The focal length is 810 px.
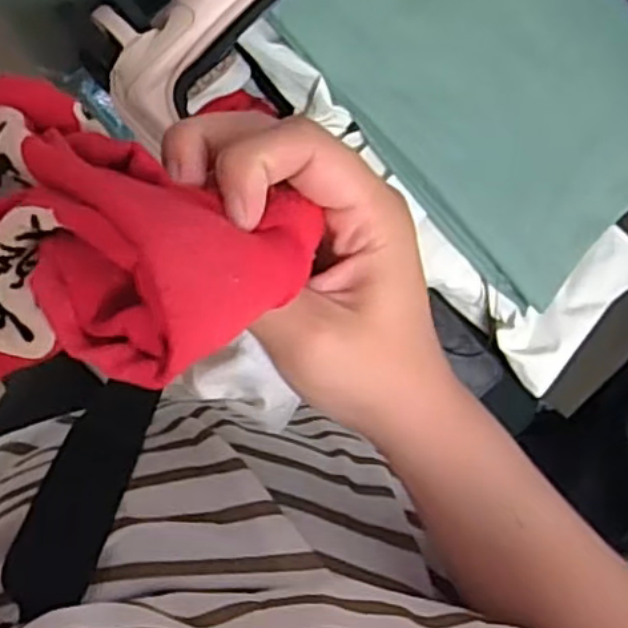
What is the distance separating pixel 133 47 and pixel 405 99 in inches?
9.70

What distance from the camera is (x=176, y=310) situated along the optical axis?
0.662ft

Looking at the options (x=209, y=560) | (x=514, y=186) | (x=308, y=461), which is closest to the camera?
(x=209, y=560)

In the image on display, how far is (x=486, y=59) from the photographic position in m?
0.72

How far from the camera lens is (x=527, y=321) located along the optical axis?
0.77 meters

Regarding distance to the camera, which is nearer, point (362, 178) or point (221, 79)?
point (362, 178)

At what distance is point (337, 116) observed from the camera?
69.7cm

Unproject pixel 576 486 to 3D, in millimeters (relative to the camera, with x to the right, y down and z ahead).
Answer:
(247, 162, 781)

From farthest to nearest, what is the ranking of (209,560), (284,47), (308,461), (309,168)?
(284,47) → (308,461) → (209,560) → (309,168)

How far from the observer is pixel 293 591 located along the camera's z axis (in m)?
0.28

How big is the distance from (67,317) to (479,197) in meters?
0.57

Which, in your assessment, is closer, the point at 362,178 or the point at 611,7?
the point at 362,178

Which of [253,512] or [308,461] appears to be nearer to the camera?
[253,512]

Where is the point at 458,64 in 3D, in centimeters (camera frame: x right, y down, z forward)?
(12.7, -22.0, 71.3)

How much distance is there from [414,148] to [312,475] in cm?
41.2

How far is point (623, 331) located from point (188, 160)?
619 mm

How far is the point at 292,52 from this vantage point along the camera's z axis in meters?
0.67

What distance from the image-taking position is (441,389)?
29.4cm

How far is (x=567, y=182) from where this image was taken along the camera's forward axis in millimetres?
746

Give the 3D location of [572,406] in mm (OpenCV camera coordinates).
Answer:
(244, 87, 780)

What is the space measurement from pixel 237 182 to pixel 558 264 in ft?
1.86

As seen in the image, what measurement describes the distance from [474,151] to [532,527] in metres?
0.48

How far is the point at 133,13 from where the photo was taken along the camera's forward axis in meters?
0.60
